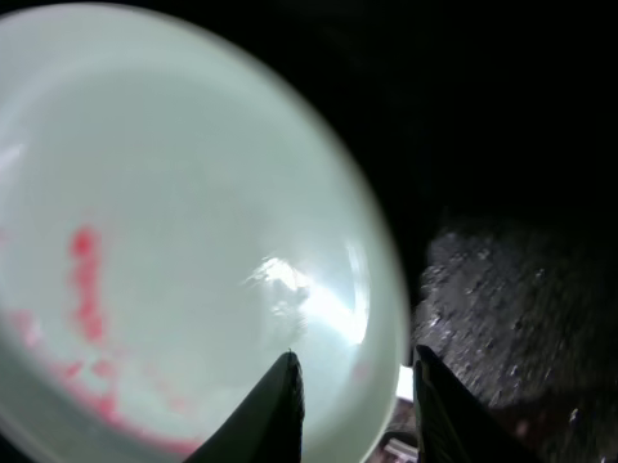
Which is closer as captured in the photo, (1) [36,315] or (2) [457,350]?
(2) [457,350]

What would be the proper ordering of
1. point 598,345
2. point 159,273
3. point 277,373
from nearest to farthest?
point 277,373, point 598,345, point 159,273

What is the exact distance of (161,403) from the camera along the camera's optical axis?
0.174 meters

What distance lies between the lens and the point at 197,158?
0.134 meters

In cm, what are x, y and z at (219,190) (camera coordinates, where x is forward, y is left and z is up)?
(13.5, 2.8, 1.3)

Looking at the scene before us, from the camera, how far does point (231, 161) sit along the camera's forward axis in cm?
13.0

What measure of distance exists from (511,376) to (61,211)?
0.166 m

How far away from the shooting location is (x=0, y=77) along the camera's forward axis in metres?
0.143

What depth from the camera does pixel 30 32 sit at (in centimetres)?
13.4

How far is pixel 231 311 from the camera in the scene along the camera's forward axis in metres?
0.149

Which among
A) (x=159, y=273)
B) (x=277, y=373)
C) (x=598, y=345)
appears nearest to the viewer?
(x=277, y=373)

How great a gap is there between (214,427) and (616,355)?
0.146 metres

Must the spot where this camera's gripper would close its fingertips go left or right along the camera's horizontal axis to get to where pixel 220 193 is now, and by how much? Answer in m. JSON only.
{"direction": "left", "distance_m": 0.036}

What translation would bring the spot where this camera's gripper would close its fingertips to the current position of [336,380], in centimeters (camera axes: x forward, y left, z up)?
(4.8, -0.2, -1.7)

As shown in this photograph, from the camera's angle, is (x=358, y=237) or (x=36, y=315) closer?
(x=358, y=237)

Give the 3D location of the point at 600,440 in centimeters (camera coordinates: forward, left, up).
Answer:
(12.8, -9.6, -6.9)

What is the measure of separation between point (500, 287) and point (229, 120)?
0.313ft

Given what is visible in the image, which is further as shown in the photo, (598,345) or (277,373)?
(598,345)

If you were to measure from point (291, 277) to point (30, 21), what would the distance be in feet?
0.365

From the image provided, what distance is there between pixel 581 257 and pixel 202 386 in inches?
5.50

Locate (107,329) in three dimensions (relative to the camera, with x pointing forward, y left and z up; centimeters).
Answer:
(17.0, 7.8, -3.8)

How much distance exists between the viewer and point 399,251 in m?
0.127

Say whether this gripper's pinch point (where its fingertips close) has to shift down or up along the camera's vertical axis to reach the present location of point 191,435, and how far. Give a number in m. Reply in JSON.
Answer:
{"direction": "down", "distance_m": 0.049}

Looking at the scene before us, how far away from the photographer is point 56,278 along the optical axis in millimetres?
168

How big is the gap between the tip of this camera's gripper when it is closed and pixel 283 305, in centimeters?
5.0

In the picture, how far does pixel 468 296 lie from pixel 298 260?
54 mm

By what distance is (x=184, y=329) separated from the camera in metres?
0.158
